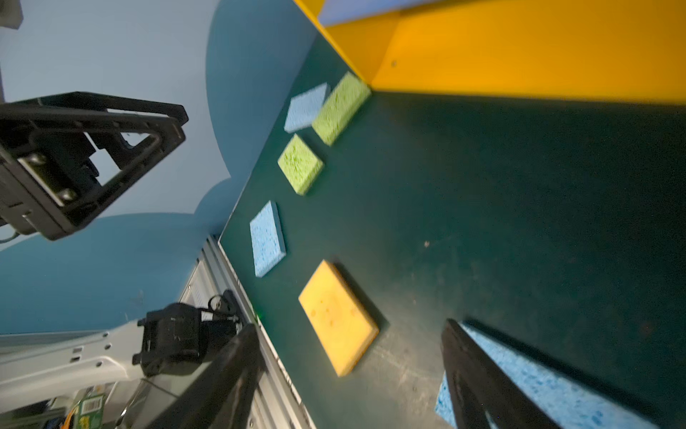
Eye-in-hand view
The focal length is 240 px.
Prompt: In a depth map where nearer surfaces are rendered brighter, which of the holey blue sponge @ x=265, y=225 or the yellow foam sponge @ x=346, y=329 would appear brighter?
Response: the yellow foam sponge

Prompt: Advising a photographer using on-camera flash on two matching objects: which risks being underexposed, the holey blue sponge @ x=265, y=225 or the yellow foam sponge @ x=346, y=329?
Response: the holey blue sponge

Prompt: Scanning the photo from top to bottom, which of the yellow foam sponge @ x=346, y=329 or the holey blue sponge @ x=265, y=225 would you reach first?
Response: the holey blue sponge

